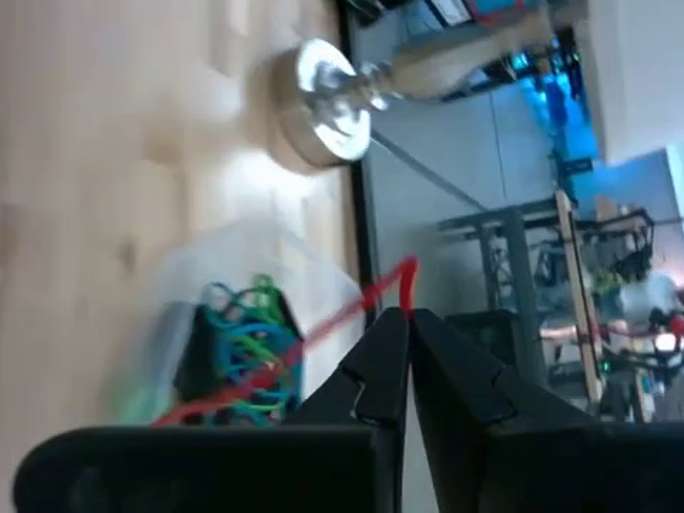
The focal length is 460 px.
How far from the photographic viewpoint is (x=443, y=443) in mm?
81

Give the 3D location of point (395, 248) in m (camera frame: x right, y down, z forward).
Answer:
(0.302, -0.045, 2.587)

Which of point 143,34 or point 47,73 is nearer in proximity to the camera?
point 47,73

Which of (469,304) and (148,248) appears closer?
(148,248)

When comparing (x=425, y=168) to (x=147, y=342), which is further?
(x=425, y=168)

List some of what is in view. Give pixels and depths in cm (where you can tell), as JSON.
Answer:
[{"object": "bin", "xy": [227, 358], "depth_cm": 30.4}, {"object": "red rubber band", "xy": [388, 280]}]

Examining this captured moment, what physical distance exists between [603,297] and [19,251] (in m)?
3.52

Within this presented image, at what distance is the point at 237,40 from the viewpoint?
1.371 feet

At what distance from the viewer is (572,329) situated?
328.4 centimetres

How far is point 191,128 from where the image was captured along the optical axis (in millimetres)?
357

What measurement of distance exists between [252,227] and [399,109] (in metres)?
2.73

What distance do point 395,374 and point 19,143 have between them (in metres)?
0.27

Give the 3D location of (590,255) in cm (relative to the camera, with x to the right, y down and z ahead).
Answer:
(178.9, -0.6, 321.3)

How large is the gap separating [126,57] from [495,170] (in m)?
4.67

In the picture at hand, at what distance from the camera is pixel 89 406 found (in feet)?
0.86

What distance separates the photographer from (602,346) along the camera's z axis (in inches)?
119.68

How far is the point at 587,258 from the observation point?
3204 millimetres

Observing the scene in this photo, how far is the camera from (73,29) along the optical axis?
0.953ft
